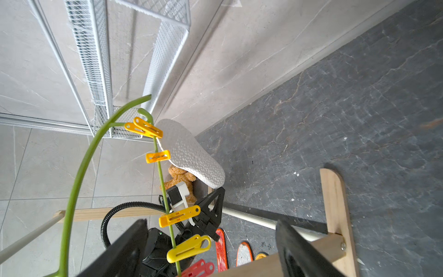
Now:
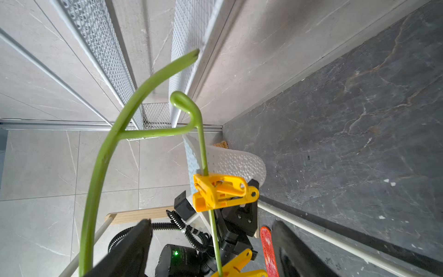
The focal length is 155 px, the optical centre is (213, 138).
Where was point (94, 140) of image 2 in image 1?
[47, 140]
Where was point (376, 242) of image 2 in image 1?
[290, 219]
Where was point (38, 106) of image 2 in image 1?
out of view
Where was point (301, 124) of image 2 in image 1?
[248, 136]
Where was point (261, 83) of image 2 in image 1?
[222, 103]
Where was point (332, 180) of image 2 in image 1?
[266, 177]
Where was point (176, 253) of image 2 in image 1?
moved
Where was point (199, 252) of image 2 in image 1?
moved
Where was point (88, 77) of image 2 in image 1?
[63, 72]
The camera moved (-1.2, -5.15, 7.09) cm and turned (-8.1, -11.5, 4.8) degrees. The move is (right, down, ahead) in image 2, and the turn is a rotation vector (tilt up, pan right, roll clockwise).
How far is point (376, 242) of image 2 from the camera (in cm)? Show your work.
In image 1: (290, 219)
Lens distortion: small, but non-square pixels can throw off triangulation
Estimated depth ≈ 24.4 cm
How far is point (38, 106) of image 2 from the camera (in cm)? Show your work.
In image 1: out of view, so can't triangulate
Estimated depth ≈ 51.7 cm
